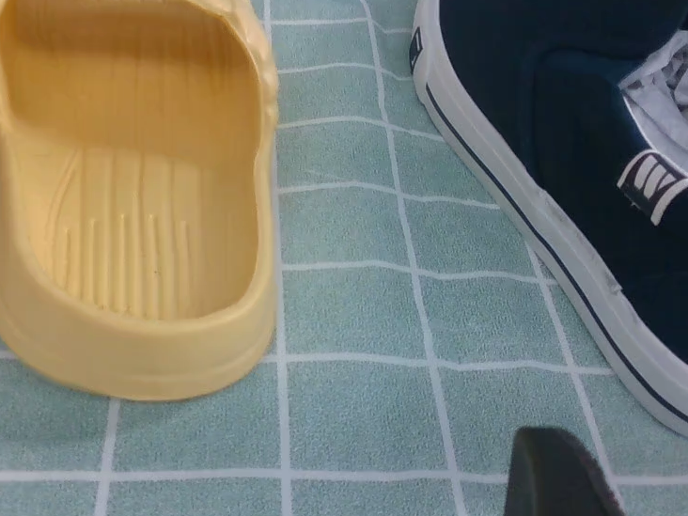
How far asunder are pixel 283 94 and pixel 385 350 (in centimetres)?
13.7

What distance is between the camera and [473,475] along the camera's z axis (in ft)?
0.780

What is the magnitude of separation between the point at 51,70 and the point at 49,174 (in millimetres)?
63

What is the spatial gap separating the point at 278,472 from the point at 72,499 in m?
0.054

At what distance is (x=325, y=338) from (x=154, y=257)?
0.058 m

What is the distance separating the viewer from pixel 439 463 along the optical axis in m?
0.238

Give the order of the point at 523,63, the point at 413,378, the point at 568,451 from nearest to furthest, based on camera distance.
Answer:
1. the point at 568,451
2. the point at 413,378
3. the point at 523,63

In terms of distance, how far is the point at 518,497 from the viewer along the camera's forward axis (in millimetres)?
110

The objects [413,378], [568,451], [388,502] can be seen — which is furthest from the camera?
[413,378]

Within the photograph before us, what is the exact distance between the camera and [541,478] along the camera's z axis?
10.0 cm

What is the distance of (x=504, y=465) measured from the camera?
242mm

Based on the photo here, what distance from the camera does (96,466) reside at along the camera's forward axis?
0.221m

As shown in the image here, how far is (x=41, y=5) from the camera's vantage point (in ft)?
1.083

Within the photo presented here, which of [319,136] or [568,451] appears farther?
[319,136]

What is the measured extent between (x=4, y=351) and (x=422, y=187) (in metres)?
0.161

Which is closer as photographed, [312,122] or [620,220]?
[620,220]

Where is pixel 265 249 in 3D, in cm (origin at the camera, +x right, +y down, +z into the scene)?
(-2.3, -0.3, 25.3)

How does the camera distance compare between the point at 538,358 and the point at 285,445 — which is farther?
the point at 538,358

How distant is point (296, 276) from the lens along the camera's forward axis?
0.919 ft

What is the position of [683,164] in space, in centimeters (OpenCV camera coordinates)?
(11.2, -3.1, 28.6)

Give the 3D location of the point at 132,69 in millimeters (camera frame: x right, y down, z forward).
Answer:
(-82, -73, 329)

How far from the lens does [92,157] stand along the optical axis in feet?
0.943
